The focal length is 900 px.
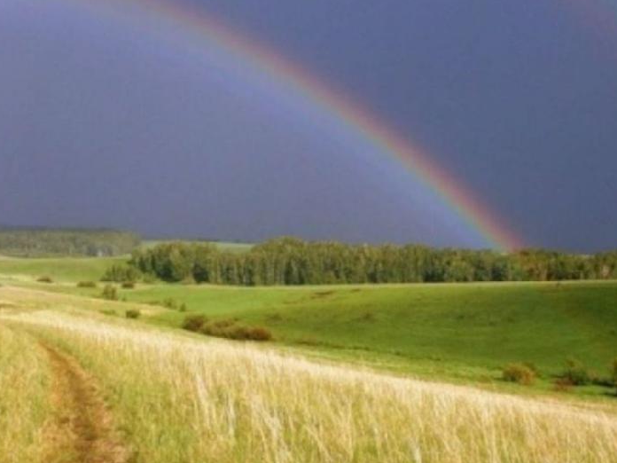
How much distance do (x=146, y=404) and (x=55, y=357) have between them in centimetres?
979

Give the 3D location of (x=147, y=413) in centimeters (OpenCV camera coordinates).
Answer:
(-226, 256, 1253)

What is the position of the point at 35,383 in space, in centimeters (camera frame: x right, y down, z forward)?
(-483, 270, 1555)

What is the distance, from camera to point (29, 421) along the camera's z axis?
11.6m

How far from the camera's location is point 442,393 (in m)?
19.0

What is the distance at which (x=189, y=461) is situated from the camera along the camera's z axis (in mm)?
9390

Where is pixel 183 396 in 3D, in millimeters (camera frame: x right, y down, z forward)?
(-1961, 2565, 13945)

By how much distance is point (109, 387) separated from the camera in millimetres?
16197

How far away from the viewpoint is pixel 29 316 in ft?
171

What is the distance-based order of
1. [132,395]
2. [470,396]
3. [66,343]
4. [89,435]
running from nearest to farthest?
1. [89,435]
2. [132,395]
3. [470,396]
4. [66,343]

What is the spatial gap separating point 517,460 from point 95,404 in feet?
22.8

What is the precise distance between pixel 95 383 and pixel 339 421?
689 cm

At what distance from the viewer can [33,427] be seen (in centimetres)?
1125

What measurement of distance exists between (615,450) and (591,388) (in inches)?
2487

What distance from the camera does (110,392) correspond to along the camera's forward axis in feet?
51.0

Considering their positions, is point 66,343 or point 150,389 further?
point 66,343

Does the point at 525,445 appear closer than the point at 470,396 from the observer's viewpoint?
Yes

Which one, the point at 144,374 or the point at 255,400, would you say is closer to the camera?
the point at 255,400

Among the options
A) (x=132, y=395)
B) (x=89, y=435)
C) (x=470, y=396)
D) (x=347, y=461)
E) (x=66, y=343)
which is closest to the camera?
(x=347, y=461)

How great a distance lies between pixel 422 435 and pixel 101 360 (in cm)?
1089

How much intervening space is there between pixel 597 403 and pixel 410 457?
48.2 metres

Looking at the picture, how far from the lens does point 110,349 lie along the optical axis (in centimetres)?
2331

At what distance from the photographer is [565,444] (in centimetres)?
1249
